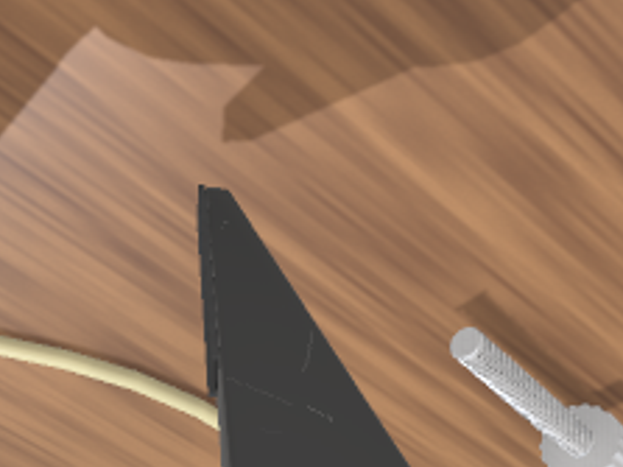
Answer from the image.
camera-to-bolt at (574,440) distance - 16.9 centimeters
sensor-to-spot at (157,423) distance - 17.0 centimeters
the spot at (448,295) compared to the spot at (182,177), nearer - The spot at (182,177)
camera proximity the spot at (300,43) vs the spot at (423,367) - The spot at (300,43)
